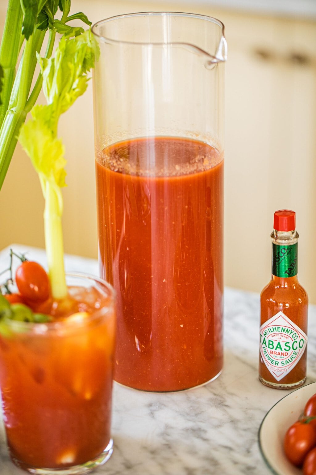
Question: What's the overall length of the tabasco sauce bottle seen at (283, 312)? Tell me briefly.
Answer: Looks like 5.4 inches.

Question: Looking at the picture, what's the actual width of the tabasco sauce bottle seen at (283, 312)? Tell me briefly.
Answer: It measures about 1.4 inches.

Question: What's the minimum gripper opening that fits around the green foil neck wrap seen at (284, 260)? Tell me briefly.
Answer: About 0.8 inches, judging by the image.

Question: How big is the glass pitcher seen at (160, 194) along its longest side? Tell me briefly.
Answer: Approximately 11.2 inches.

Question: gripper aperture needed for the glass pitcher seen at (160, 194)? Tell me briefly.
Answer: Around 3.7 inches across.

Question: Determine whether the cherry tomato seen at (32, 281) is wider than 2 inches.
Answer: no

